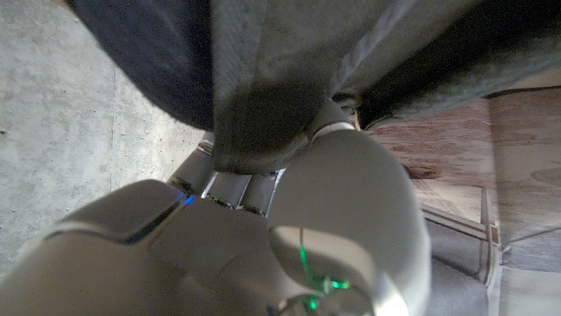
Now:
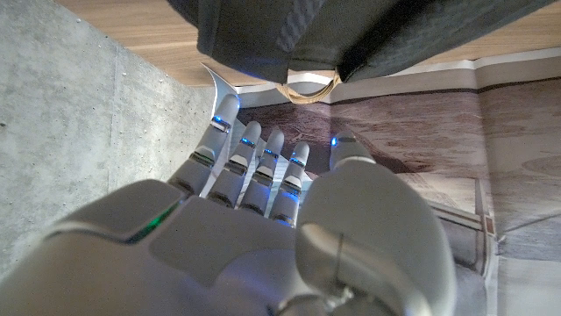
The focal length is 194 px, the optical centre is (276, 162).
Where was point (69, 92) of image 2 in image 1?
[69, 96]
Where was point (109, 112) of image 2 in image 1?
[110, 114]
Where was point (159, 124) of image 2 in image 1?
[161, 123]
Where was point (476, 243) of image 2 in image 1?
[480, 252]
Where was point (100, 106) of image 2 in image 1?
[101, 109]
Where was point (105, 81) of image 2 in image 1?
[106, 82]
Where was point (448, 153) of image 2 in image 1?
[455, 160]
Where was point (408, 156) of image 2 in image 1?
[413, 162]
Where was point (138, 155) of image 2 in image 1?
[140, 156]
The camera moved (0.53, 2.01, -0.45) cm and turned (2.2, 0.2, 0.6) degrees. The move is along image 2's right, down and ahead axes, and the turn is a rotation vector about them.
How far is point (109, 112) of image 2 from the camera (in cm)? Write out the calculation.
Match in image 1: (110, 114)
Lens distortion: small
Without the rotation = (110, 114) rotated by (-2.2, -0.2, -0.6) degrees = (110, 123)
Parallax in y = 123 - 112 = 11 px
Pixels from centre = 123 - 162 = -39 px
Depth = (focal length * move down - pixels from centre * move ahead) / parallax = (194 * 2.01 - (-39) * (-0.45)) / 11 = (389.94 - 17.55) / 11 = 372.39 / 11 = 33.9 cm
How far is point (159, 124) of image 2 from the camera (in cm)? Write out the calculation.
Match in image 1: (161, 123)
Lens distortion: small
Without the rotation = (161, 123) rotated by (-2.2, -0.2, -0.6) degrees = (161, 132)
Parallax in y = 132 - 124 = 8 px, too small to triangulate
Depth ~ 43.9 cm
